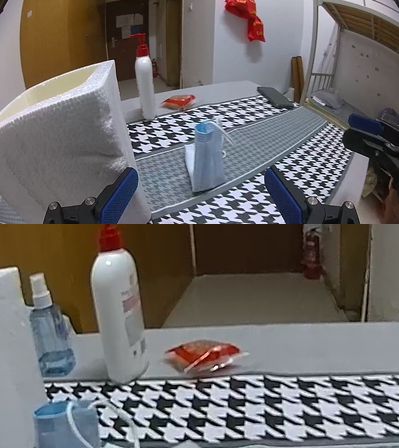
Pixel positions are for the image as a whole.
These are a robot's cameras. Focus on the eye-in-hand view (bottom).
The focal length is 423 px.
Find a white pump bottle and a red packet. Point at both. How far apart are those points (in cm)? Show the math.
White pump bottle: at (119, 321), depth ≈ 43.9 cm
Red packet: at (204, 355), depth ≈ 46.4 cm
Offset in the image plane ≈ 9.7 cm
Depth offset = 46.4 - 43.9 = 2.5 cm
Total distance = sqrt(offset in the image plane^2 + depth offset^2) = sqrt(9.7^2 + 2.5^2) = 10.0 cm
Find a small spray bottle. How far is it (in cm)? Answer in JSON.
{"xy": [50, 335], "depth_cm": 48.5}
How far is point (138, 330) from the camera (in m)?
0.47
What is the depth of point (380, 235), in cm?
180.5
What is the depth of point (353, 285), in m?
2.82
